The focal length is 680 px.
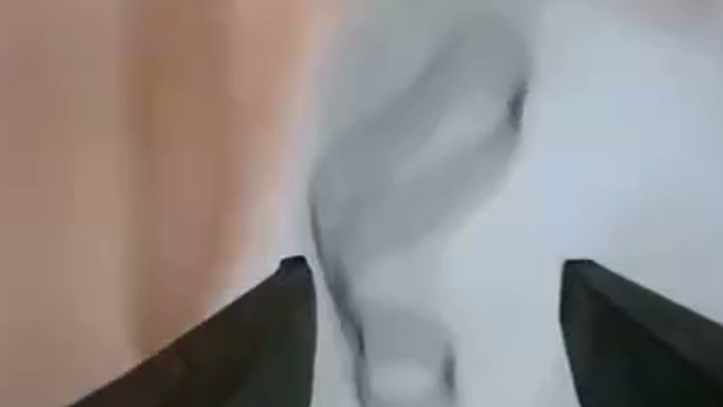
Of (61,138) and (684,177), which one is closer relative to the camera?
(61,138)

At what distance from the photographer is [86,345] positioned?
0.207 meters

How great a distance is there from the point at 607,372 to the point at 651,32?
0.543ft

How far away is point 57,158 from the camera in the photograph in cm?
18.7

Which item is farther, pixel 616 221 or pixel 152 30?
pixel 616 221

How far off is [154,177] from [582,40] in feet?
0.458

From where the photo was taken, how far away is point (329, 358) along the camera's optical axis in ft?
0.741

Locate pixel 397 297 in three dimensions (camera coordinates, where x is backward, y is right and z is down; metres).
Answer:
(-0.224, 0.012, 0.031)

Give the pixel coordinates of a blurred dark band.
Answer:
(406, 239)

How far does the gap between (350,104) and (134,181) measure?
66 mm

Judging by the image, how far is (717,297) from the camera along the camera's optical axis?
261 millimetres

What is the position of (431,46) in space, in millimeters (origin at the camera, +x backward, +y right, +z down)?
(-200, 21, -47)

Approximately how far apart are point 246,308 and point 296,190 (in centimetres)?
12.0

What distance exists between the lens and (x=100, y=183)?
19.2 cm

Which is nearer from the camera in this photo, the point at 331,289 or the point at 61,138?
the point at 61,138

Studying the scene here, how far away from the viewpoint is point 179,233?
203 millimetres

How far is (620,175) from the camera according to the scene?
9.13 inches

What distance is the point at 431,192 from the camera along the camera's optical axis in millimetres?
215
